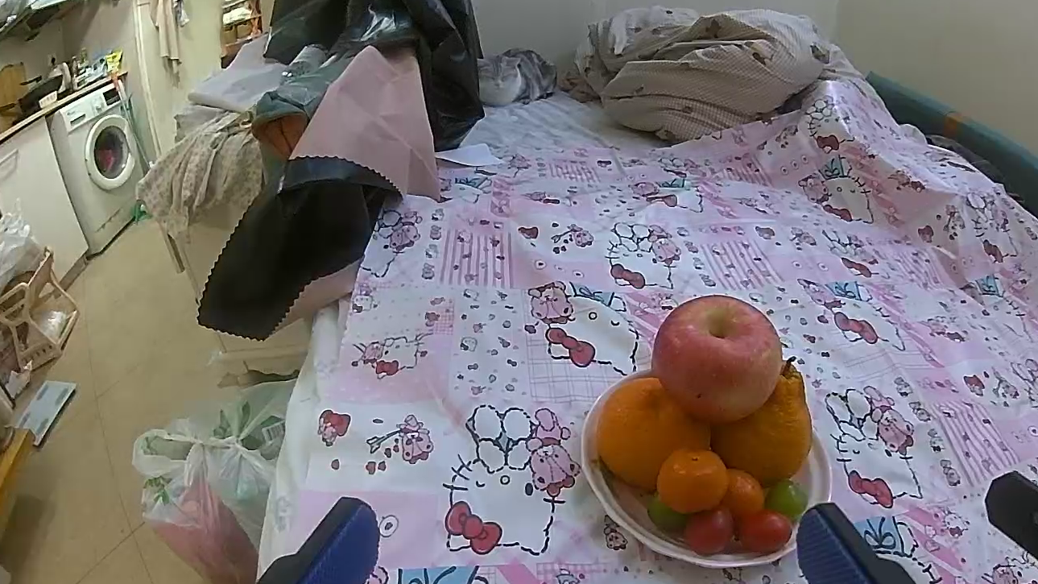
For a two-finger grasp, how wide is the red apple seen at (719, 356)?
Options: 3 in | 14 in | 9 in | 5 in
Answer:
3 in
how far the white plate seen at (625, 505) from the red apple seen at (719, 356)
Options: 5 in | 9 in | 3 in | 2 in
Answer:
5 in
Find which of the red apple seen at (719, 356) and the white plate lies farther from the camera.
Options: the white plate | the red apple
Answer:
the white plate
